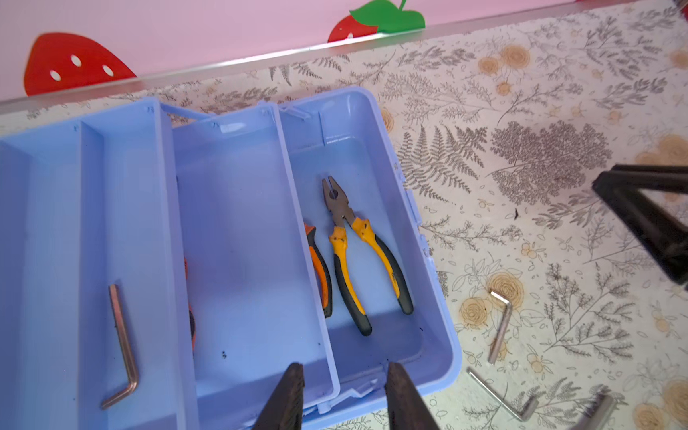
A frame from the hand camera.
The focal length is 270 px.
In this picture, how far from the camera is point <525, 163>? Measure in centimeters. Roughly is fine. ~33 centimeters
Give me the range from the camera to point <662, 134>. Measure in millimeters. ~335 millimeters
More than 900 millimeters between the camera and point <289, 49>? nope
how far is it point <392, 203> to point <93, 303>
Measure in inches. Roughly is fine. ~10 inches
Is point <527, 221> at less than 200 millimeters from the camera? nope
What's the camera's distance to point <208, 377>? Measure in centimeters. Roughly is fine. ~20 centimeters
